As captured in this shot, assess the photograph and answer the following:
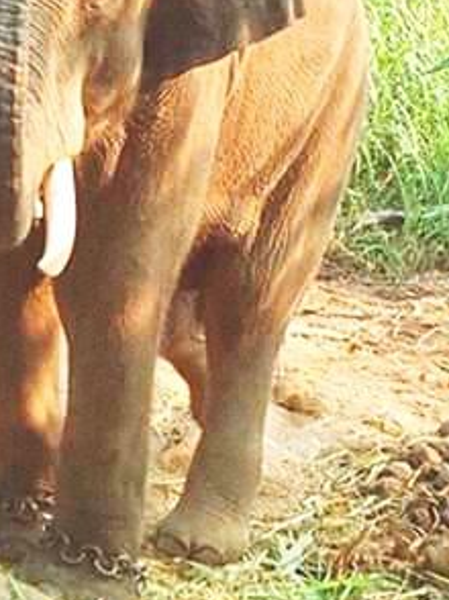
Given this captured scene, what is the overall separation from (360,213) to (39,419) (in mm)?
5842

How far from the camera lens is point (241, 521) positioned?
213 inches

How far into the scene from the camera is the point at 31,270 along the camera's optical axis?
15.4ft

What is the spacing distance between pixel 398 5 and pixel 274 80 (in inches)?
229

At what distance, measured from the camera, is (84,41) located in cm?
411

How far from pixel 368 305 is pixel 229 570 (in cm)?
430

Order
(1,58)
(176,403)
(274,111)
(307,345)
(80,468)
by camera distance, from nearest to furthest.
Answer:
(1,58) < (80,468) < (274,111) < (176,403) < (307,345)

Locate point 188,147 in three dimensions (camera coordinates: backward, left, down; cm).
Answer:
(-467, 8, -32)

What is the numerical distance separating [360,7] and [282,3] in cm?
176

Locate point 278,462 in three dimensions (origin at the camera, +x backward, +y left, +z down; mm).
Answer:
(-6381, -155, 467)

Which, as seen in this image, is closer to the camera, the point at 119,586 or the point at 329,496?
the point at 119,586

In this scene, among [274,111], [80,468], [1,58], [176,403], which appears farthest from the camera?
[176,403]

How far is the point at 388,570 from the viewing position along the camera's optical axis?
5.38 metres

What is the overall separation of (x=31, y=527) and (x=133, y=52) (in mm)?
1120

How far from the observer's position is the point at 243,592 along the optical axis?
200 inches

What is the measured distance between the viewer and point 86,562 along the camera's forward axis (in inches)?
182

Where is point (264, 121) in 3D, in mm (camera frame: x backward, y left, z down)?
(-5560, -101, -451)

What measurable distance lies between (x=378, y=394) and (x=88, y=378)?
3.04 metres

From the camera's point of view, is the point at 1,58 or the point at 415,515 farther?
the point at 415,515

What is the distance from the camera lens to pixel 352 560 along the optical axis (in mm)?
5427

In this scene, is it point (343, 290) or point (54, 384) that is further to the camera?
point (343, 290)

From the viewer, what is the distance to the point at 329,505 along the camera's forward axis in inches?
231

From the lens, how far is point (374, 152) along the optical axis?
10811mm
